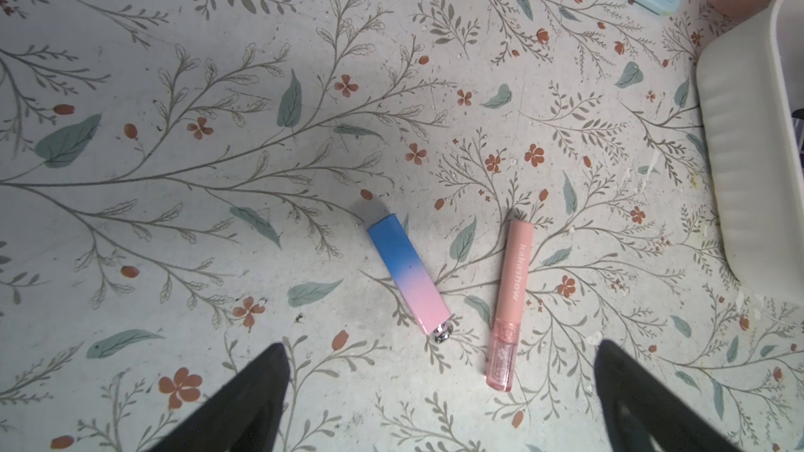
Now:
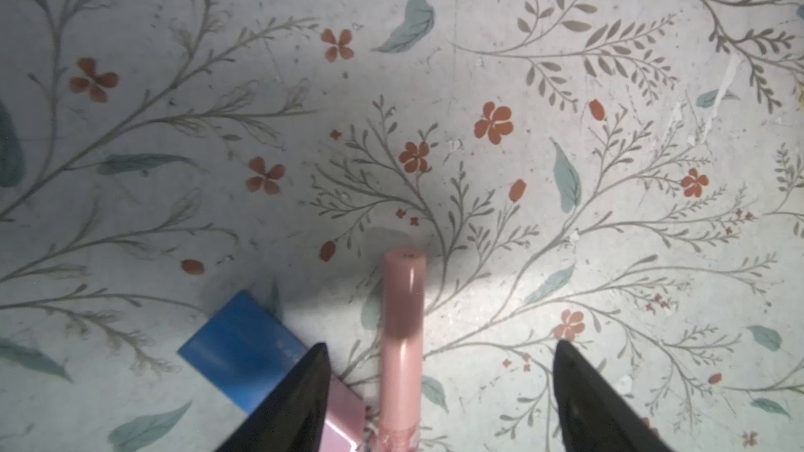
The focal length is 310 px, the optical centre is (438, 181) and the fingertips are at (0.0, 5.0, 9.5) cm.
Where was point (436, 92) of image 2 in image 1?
[508, 132]
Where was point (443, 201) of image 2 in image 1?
[504, 191]
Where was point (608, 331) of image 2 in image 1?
[588, 296]
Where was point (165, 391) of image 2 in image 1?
[330, 268]
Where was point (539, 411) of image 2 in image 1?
[545, 343]
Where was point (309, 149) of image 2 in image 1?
[441, 145]
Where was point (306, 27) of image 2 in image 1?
[451, 86]
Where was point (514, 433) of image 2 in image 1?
[528, 356]
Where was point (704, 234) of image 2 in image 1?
[643, 247]
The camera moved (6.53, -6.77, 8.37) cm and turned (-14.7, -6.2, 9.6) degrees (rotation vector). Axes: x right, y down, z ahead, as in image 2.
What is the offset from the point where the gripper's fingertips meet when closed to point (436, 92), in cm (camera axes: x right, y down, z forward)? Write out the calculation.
Same point in image 1: (508, 132)
Lens distortion: small
With the camera's turn undone = (508, 132) rotated by (14.7, 6.2, -9.6) degrees = (534, 26)
Shift in x = 534 − 436 = 98 px
Pixels from centre = 534 − 438 = 96 px
Depth = (focal length × move right − pixels from centre × move ahead) ÷ shift = (310 × 6.53 − 96 × 8.37) ÷ 98 = (2024.3 − 803.52) ÷ 98 = 1220.78 ÷ 98 = 12.5 cm
Right of the camera ≈ -0.1 cm
Down from the camera ≈ -3.4 cm
Offset = (right, down, depth) − fingertips = (-0.1, -3.4, 12.5) − (0.0, 5.0, 9.5) = (-0.1, -8.4, 3.0) cm
Between the fingers? no
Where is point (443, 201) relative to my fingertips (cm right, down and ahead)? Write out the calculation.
Same point in image 1: (504, 191)
Lens distortion: small
With the camera's turn undone = (504, 191) rotated by (14.7, 6.2, -9.6) degrees = (537, 95)
Shift in y = 95 − 201 = -106 px
Pixels from centre = 95 − 181 = -86 px
Depth = (focal length × move down − pixels from centre × move ahead) ÷ shift = (310 × (-6.77) − (-86) × 8.37) ÷ (-106) = (-2098.7 − (-719.82)) ÷ (-106) = -1378.88 ÷ (-106) = 13.0 cm
Right of the camera = (x − centre x) × depth ÷ focal length = (443 − 438) × 13.0 ÷ 310 = 0.2 cm
Down from the camera = (y − centre y) × depth ÷ focal length = (201 − 181) × 13.0 ÷ 310 = 0.8 cm
Offset = (right, down, depth) − fingertips = (0.2, 0.8, 13.0) − (0.0, 5.0, 9.5) = (0.2, -4.2, 3.5) cm
Between the fingers? no
